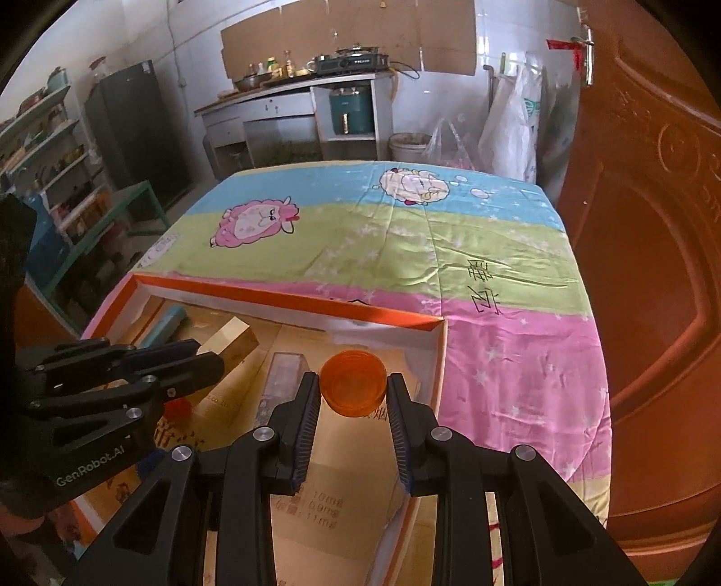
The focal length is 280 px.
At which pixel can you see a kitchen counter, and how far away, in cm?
[293, 90], 111.1 cm

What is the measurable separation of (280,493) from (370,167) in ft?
1.30

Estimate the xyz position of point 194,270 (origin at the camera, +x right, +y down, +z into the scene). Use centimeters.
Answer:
(-17.5, -4.2, 26.4)

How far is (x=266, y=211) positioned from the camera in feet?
1.05

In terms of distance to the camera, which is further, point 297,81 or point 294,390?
point 297,81

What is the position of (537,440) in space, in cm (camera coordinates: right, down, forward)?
(10.8, 7.8, 12.6)

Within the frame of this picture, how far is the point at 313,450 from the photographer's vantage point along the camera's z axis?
5.43 inches

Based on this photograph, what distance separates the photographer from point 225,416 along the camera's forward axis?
0.502 ft

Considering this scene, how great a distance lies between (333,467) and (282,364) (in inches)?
2.56

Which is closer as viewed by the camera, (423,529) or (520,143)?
(423,529)

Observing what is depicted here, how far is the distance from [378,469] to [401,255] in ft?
0.56

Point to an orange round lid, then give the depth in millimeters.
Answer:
[354, 383], 119 millimeters

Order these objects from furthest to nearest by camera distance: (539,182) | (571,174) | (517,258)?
1. (539,182)
2. (571,174)
3. (517,258)

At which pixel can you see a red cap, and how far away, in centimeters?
(176, 408), 14.9 centimeters

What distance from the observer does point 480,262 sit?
22.3 cm

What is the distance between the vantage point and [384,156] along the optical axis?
140.8 centimetres

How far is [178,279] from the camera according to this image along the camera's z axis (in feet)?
0.66

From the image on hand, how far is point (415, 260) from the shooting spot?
9.03 inches

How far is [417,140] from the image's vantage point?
1448 mm

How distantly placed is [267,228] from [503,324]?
253mm

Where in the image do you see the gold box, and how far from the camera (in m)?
(232, 341), 0.153 m
